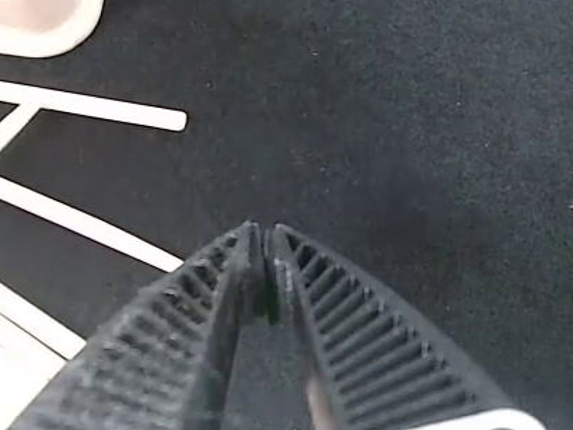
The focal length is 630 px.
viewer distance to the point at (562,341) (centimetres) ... 17.9
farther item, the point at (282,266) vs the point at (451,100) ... point at (451,100)
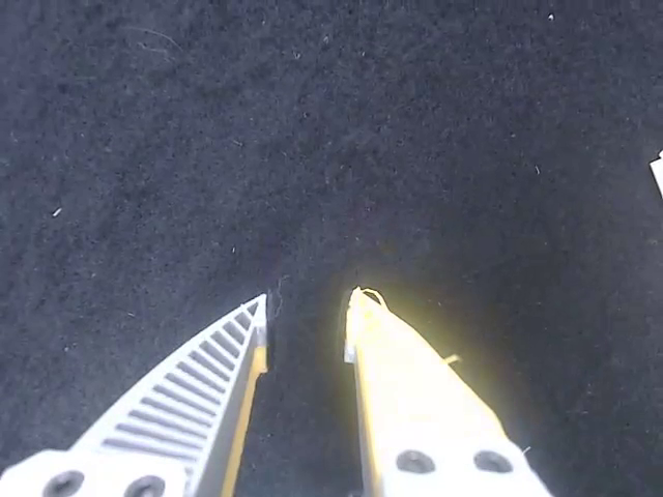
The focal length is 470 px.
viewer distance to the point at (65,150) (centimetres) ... 15.2
